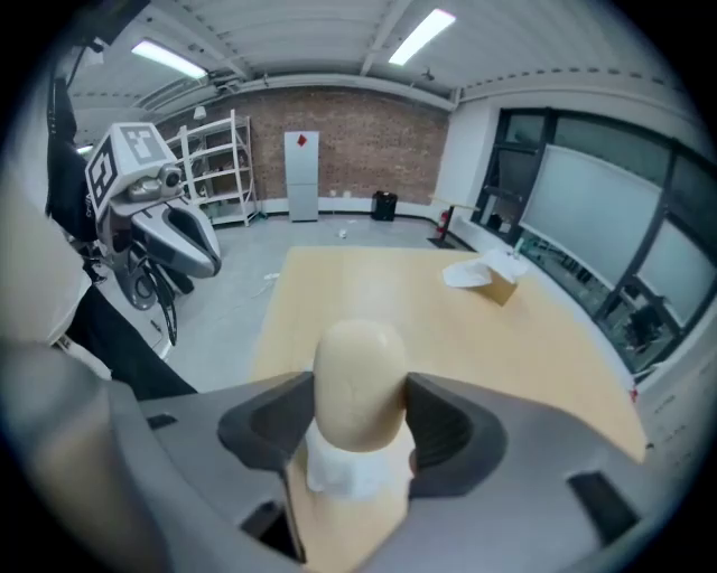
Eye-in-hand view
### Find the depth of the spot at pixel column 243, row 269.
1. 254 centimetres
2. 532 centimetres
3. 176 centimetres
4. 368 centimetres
3. 176 centimetres

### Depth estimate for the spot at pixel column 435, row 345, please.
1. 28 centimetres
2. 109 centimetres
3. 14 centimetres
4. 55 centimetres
1. 28 centimetres

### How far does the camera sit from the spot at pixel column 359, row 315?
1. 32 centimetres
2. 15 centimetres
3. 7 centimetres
1. 32 centimetres

